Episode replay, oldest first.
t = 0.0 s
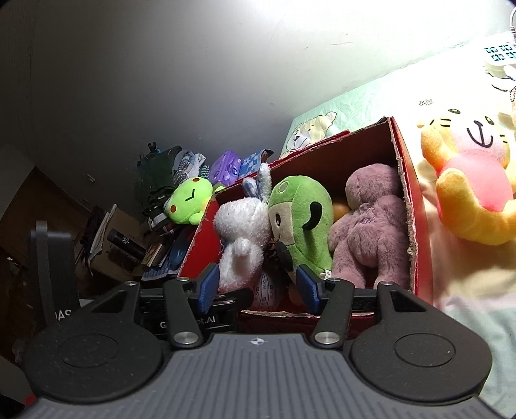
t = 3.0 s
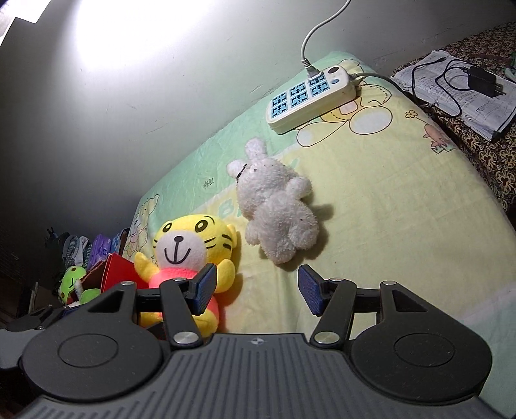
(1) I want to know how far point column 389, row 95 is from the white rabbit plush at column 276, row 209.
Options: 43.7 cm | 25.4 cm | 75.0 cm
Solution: 25.4 cm
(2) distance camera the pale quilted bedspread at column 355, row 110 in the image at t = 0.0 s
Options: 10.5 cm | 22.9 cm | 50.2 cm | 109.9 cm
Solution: 50.2 cm
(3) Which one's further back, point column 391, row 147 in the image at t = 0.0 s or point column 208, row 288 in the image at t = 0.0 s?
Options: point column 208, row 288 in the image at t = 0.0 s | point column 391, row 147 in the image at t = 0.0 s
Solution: point column 391, row 147 in the image at t = 0.0 s
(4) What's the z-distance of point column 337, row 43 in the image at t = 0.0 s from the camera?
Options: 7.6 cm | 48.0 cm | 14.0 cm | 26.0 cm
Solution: 48.0 cm
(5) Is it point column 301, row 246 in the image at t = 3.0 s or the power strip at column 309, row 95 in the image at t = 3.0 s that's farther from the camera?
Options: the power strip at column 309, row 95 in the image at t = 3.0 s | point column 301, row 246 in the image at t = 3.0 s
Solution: the power strip at column 309, row 95 in the image at t = 3.0 s
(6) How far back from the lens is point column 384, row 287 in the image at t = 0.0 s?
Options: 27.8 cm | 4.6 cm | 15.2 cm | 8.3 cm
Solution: 8.3 cm
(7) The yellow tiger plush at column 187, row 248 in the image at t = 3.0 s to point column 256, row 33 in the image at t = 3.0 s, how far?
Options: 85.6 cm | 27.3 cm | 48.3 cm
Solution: 48.3 cm
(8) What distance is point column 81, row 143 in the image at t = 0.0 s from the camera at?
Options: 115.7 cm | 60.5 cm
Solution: 115.7 cm
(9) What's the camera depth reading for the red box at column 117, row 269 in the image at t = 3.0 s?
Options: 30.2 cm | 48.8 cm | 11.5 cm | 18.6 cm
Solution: 30.2 cm
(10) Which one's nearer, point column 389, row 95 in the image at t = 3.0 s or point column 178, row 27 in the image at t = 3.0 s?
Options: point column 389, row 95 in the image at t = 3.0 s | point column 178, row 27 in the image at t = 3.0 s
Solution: point column 389, row 95 in the image at t = 3.0 s
